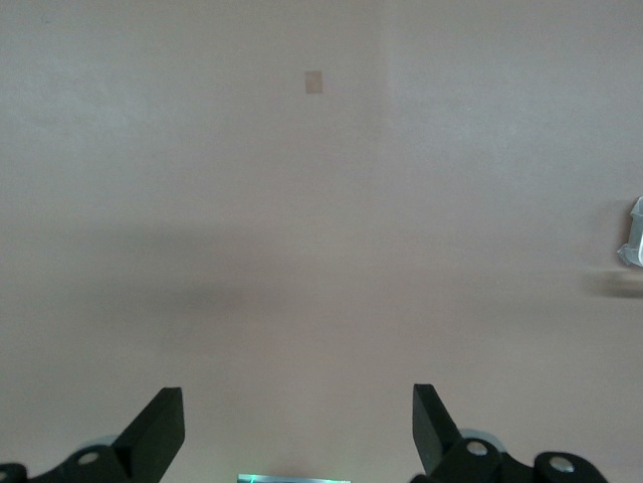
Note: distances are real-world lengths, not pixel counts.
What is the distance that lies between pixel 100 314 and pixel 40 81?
0.347 m

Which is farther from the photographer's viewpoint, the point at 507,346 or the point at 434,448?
the point at 507,346

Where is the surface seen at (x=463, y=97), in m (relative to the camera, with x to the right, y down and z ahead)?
(0.194, -0.207, 0.539)

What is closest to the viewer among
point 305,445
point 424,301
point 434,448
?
point 434,448

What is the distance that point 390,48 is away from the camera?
20.77 inches

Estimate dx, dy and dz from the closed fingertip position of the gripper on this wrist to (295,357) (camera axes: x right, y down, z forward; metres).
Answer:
(-0.035, 0.115, 0.453)

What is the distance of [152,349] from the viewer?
618 mm

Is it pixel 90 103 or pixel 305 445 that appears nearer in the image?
pixel 90 103

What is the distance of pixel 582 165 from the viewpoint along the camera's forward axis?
1.824 feet

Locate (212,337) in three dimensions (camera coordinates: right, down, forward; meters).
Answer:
(-0.177, 0.144, 0.612)

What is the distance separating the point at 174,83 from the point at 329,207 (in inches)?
10.91

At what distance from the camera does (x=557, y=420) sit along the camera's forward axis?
63.5cm

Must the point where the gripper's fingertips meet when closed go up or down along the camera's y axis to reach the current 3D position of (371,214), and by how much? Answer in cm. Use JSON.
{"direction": "up", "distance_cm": 10.8}

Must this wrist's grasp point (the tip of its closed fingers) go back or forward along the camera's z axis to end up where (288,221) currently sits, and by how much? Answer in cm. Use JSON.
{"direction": "forward", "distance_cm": 41.1}

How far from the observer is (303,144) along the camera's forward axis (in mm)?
554

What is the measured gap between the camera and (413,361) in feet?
2.024

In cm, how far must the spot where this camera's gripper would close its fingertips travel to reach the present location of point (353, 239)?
42.5

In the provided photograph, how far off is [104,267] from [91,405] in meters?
0.240

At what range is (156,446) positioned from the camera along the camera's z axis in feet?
0.413

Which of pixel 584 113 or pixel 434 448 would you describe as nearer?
pixel 434 448

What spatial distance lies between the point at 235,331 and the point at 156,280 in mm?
145

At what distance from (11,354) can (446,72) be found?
79.3 centimetres

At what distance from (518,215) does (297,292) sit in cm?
34.8

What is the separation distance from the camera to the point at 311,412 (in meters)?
0.636

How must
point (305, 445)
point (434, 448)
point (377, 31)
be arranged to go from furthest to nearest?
1. point (305, 445)
2. point (377, 31)
3. point (434, 448)

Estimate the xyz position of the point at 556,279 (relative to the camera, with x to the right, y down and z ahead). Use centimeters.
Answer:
(35.3, 5.1, 58.9)

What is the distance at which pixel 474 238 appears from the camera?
57.8 cm
